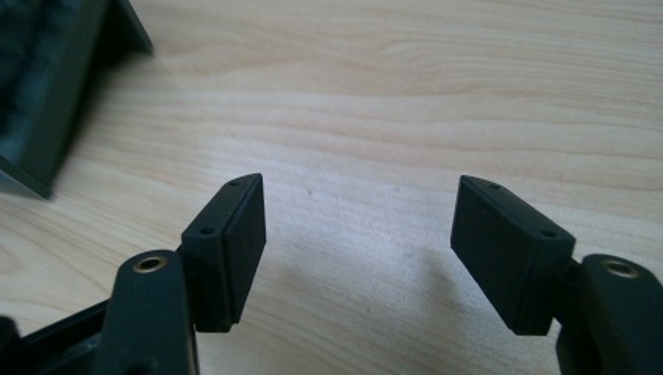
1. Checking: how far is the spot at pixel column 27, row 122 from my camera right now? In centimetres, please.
About 13.1 cm.
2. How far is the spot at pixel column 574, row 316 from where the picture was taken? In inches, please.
Its depth is about 2.5 in.
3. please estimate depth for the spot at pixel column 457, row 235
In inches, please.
The camera is 3.8 in from the spot at pixel column 457, row 235.
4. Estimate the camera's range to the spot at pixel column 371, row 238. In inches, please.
About 4.9 in from the camera.
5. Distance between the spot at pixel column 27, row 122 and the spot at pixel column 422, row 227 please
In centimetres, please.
Approximately 15.7 cm.
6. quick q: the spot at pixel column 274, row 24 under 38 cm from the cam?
Yes.
